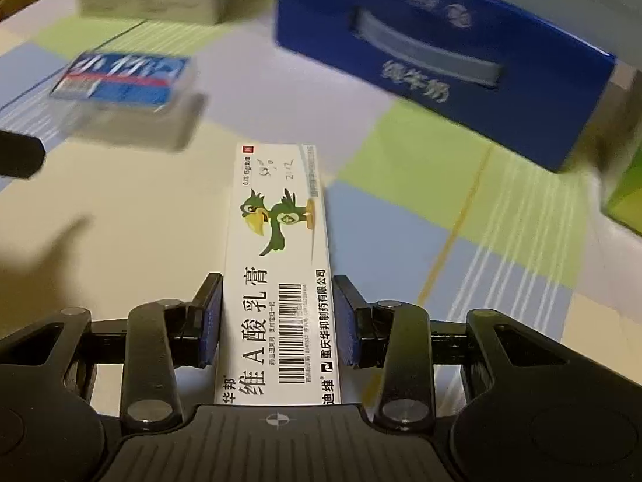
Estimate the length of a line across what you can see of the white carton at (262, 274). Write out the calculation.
Physical size ≈ 3.5 cm
Edge pixels: (224, 274), (330, 274)
Size in pixels = 330 - 224 = 106 px
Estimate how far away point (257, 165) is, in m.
0.173
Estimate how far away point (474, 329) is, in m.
0.080
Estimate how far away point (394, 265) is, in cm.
19.9
